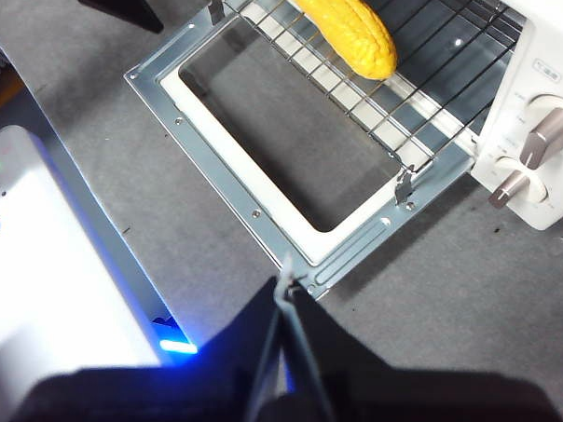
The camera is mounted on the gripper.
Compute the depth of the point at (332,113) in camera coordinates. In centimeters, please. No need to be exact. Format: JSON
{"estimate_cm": 40}

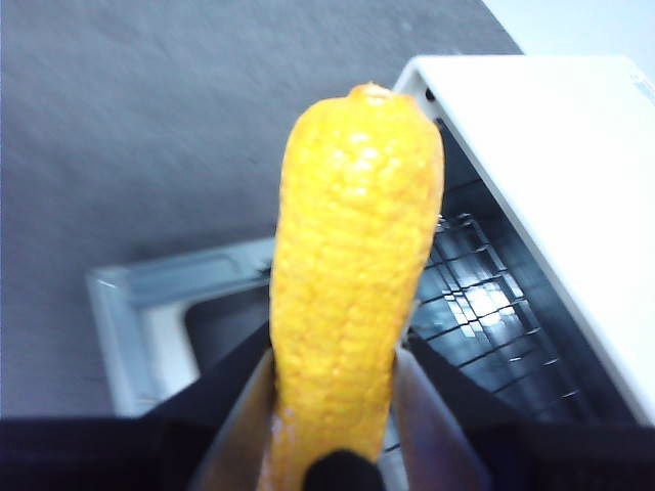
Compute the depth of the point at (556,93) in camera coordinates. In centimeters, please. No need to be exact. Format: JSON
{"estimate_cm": 30}

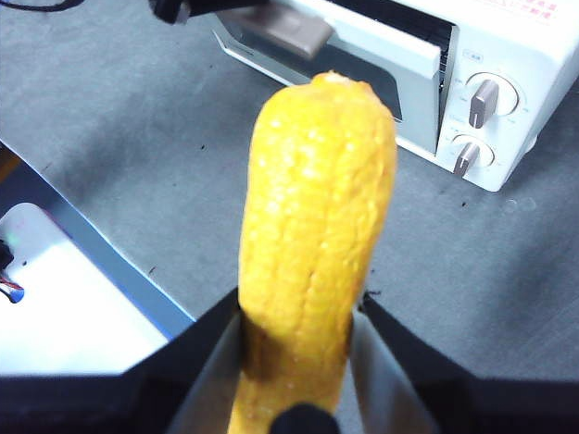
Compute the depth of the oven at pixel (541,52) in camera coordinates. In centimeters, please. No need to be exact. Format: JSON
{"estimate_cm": 23}

